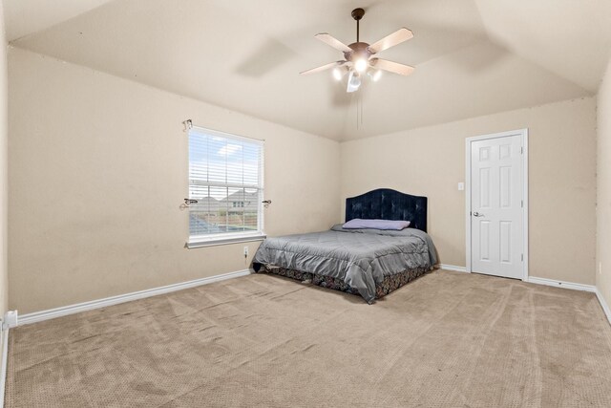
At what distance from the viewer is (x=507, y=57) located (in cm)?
329

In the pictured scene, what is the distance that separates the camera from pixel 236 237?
4035 millimetres

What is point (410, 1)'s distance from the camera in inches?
101

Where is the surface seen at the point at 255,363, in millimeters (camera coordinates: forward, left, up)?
(1875, 320, -1019)

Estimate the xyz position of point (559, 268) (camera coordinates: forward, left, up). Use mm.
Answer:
(3547, -3075, -773)

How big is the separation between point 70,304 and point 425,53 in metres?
4.51

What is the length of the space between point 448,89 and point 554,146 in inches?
56.8

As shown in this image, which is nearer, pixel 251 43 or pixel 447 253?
pixel 251 43

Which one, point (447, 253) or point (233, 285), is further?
point (447, 253)

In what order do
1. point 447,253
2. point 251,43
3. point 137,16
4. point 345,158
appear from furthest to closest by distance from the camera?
point 345,158 > point 447,253 > point 251,43 > point 137,16

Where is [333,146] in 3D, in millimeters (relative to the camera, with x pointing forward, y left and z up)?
(5641, -541, 1101)

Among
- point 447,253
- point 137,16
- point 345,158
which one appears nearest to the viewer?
point 137,16

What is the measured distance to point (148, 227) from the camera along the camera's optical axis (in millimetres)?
3215

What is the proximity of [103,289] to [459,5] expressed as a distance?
13.9ft

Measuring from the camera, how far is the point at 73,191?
2717mm

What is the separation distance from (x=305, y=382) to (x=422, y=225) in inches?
140

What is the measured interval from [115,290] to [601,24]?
468 centimetres

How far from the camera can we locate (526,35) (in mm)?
2691

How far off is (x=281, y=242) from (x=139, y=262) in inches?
65.8

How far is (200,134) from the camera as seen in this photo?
146 inches

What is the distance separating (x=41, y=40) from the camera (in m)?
2.48

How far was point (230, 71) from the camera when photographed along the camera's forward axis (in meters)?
3.39

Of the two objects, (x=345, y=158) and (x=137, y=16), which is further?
(x=345, y=158)
